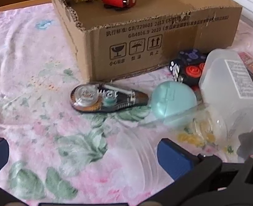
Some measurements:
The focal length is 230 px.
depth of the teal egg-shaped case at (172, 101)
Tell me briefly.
The depth is 24 cm.
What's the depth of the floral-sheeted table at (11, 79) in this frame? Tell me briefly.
About 27 cm from the camera.
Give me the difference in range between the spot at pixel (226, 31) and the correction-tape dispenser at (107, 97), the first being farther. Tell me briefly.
It's 6 cm deeper.
